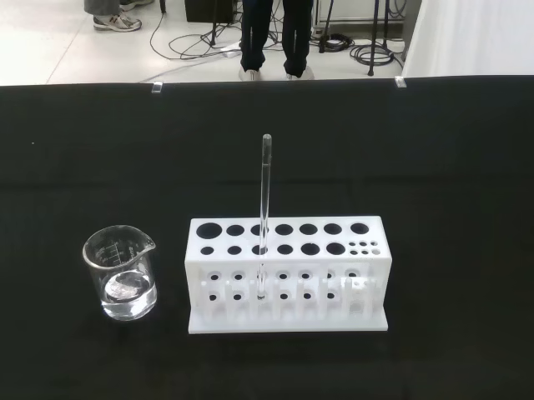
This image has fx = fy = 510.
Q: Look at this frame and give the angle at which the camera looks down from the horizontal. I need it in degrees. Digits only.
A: 40
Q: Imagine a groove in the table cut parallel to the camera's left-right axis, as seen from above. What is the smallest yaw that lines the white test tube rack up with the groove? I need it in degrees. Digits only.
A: 1
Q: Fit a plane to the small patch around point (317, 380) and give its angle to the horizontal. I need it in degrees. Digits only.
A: 0
